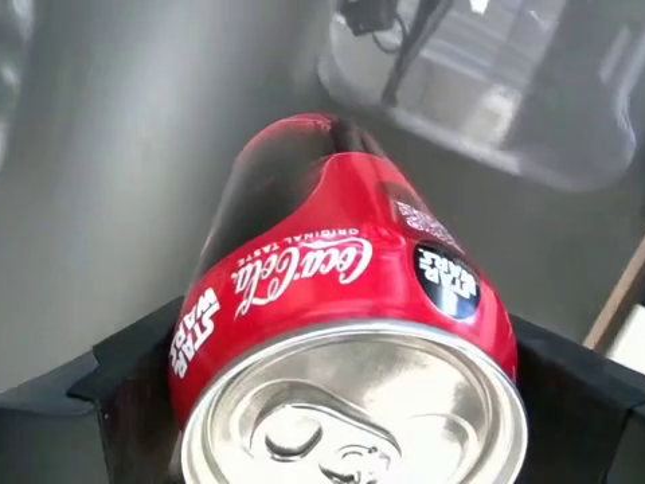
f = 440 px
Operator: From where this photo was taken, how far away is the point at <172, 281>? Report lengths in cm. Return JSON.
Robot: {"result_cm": 32.1}
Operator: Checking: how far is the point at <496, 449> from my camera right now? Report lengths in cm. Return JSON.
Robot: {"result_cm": 8.1}
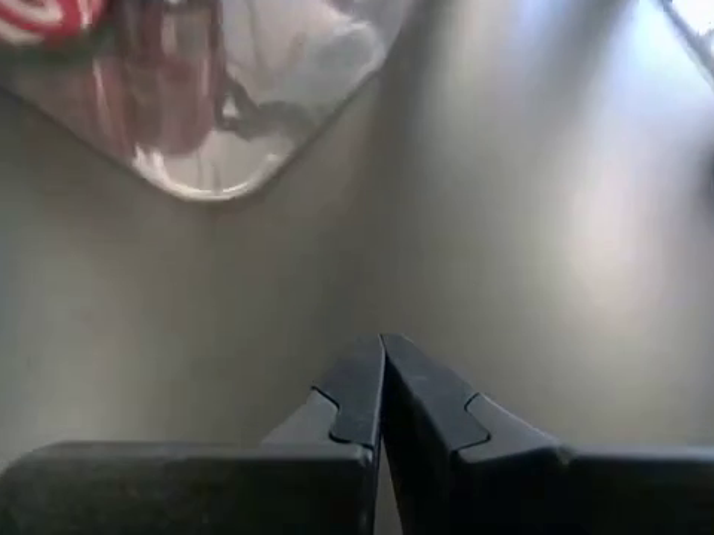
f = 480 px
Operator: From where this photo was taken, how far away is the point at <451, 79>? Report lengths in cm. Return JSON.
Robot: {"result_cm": 26.2}
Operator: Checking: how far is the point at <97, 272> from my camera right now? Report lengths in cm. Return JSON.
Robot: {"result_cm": 15.7}
